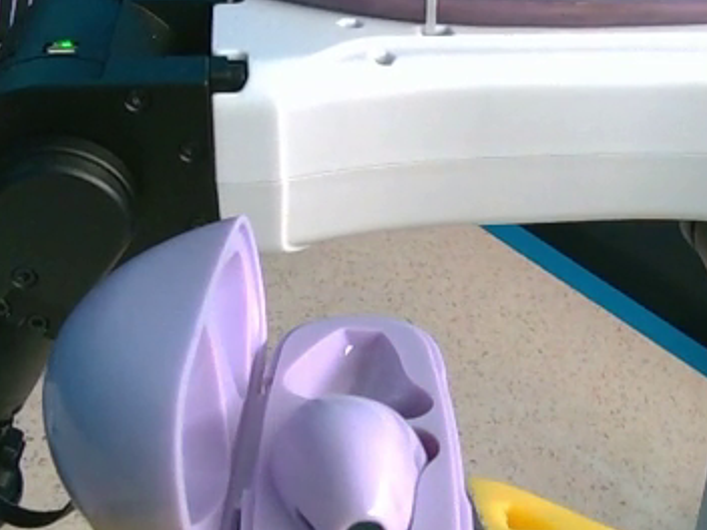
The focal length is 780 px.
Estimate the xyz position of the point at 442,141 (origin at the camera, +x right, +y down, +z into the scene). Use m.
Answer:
(0.023, -0.032, 0.201)

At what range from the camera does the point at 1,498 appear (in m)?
0.358

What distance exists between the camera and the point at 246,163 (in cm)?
18.9

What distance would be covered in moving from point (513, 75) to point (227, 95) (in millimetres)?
71

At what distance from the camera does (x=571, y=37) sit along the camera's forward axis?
20.5 cm

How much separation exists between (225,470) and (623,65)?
0.545ft

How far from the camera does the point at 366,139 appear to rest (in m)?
0.195

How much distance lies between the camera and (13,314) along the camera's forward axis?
0.194 meters

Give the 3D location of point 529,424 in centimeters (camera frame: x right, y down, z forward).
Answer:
(12.8, 11.6, 57.3)

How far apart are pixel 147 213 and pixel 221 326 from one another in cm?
12.2

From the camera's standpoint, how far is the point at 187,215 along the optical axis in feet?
0.639

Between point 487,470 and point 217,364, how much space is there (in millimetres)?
475

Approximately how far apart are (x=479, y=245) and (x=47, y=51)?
0.601 metres

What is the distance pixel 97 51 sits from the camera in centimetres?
18.6

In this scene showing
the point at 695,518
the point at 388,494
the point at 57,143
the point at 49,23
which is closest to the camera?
the point at 388,494

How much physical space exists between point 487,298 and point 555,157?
482 millimetres

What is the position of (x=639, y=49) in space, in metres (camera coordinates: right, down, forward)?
(0.075, -0.057, 0.203)

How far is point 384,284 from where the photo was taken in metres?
0.641

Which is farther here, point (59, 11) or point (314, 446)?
point (59, 11)

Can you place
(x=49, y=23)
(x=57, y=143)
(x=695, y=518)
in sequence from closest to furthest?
(x=57, y=143) < (x=49, y=23) < (x=695, y=518)

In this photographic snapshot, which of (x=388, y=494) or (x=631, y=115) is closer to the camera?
(x=388, y=494)

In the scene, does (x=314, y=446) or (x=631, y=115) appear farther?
(x=631, y=115)

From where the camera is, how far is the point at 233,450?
7.4cm
